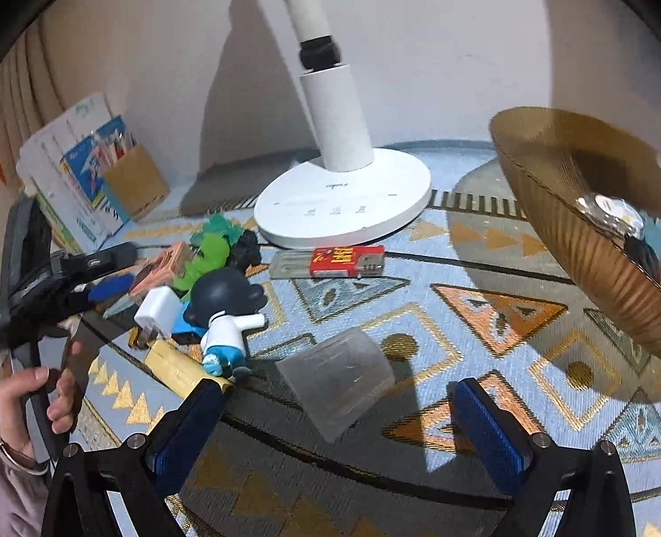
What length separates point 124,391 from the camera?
0.499 feet

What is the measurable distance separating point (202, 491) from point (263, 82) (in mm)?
398

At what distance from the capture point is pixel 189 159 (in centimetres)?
42.5

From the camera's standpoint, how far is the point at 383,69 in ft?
0.752

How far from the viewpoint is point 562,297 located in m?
0.122

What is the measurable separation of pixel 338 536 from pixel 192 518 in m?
0.078

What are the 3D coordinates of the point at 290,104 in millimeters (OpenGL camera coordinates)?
(-51, 208, -300)

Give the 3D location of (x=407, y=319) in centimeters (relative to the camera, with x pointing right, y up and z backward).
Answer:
(4.2, -2.7, -14.3)

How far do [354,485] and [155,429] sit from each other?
0.268 feet

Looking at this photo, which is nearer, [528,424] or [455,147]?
[528,424]

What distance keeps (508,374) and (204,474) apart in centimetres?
16.3

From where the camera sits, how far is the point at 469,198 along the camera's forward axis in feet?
0.680

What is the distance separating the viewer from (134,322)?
0.206 m

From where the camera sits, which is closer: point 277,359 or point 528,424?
point 528,424

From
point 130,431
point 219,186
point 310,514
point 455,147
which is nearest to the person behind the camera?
point 310,514

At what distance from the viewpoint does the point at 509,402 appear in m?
0.095

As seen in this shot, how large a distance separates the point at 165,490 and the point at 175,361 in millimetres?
109

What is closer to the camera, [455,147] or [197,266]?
[197,266]

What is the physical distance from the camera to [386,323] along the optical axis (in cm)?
14.4

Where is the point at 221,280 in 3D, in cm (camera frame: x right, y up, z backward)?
(-6.4, -0.6, -15.5)

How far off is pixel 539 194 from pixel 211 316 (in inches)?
7.07

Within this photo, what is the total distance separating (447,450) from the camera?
90 millimetres

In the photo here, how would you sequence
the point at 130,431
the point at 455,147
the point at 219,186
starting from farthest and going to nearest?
the point at 219,186
the point at 455,147
the point at 130,431
